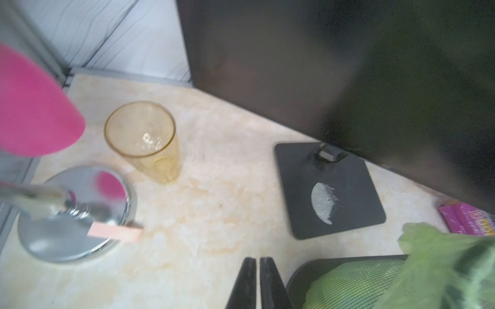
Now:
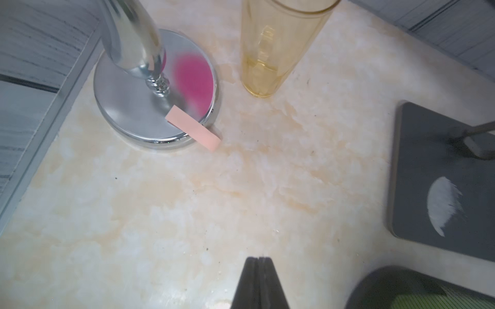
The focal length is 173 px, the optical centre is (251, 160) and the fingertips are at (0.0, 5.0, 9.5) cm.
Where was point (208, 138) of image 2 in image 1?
[129, 234]
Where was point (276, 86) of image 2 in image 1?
[177, 171]
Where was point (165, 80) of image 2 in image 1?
[82, 205]
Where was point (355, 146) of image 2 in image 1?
[252, 187]
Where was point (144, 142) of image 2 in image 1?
[75, 259]
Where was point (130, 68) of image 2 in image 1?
[45, 217]
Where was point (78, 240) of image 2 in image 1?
out of view
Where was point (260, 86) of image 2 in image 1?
[164, 176]
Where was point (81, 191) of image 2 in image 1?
out of view
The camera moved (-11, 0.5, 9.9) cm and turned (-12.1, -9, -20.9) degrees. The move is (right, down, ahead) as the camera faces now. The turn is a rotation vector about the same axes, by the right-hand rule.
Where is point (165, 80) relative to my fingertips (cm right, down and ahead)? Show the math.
In image 1: (82, 205)
Lens distortion: small
Without the rotation = (82, 205) rotated by (12.1, 9, 20.9) degrees = (130, 115)
Disparity in x = 130 - 165 = -35 px
Pixels from centre = 130 - 251 = -121 px
Depth = (focal length * move right - pixels from centre * move ahead) / disparity = (173 * (-11) - (-121) * 9.9) / (-35) = (-1903 - (-1197.9)) / (-35) = -705.1 / (-35) = 20.1 cm
Right of the camera ≈ -10.1 cm
Down from the camera ≈ -8.6 cm
From the fingertips = (right, down, depth) - fingertips = (-10.1, -8.6, 20.1) - (0.0, 5.0, 9.5) = (-10.1, -13.6, 10.6) cm
Would closing now pinch that exact spot? no
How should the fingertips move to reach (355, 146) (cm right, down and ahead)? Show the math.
In image 1: (252, 187)
Lens distortion: small
Without the rotation = (252, 187) rotated by (12.1, 9, 20.9) degrees = (276, 155)
Disparity in x = 276 - 355 = -79 px
Pixels from centre = 276 - 251 = 25 px
Depth = (focal length * move right - pixels from centre * move ahead) / disparity = (173 * (-11) - 25 * 9.9) / (-79) = (-1903 - 247.5) / (-79) = -2150.5 / (-79) = 27.2 cm
Right of the camera ≈ 16.3 cm
Down from the camera ≈ -2.0 cm
From the fingertips = (right, down, depth) - fingertips = (16.3, -2.0, 27.2) - (0.0, 5.0, 9.5) = (16.3, -7.0, 17.7) cm
Would closing now pinch that exact spot? no
